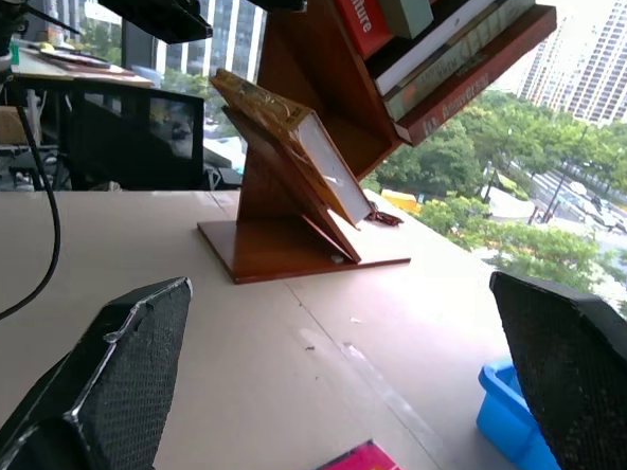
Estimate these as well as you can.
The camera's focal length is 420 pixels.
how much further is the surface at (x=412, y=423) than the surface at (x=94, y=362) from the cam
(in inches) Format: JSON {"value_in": 12.1}
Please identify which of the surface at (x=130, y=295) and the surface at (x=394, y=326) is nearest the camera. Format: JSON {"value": "surface at (x=130, y=295)"}
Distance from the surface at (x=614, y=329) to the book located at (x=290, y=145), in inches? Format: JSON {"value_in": 15.5}
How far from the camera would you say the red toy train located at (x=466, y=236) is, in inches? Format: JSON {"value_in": null}
